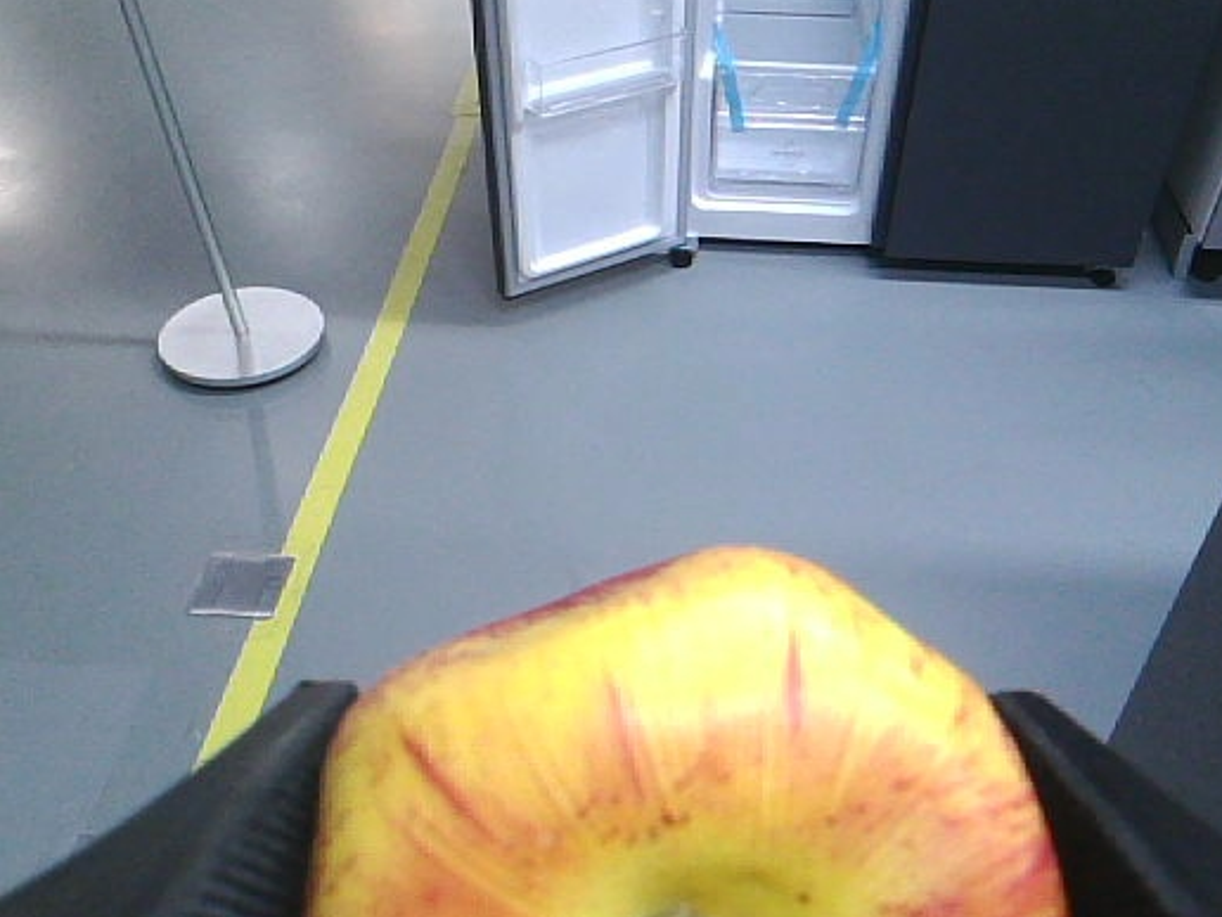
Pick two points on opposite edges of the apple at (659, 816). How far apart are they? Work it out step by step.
Actual size ≈ 5.8 cm
Edge pixels: (320, 816), (1043, 816)
Size in the image = 1043 − 320 = 723 px
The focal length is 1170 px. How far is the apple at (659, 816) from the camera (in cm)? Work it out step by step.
Distance = focal length × actual size / size in the image = 1170 × 5.8 / 723 = 9.4 cm
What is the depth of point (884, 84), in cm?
209.0
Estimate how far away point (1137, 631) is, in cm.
160.9
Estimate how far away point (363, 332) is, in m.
2.083
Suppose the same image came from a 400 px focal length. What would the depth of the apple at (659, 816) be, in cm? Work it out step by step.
Distance = focal length × actual size / size in the image = 400 × 5.8 / 723 = 3.2 cm
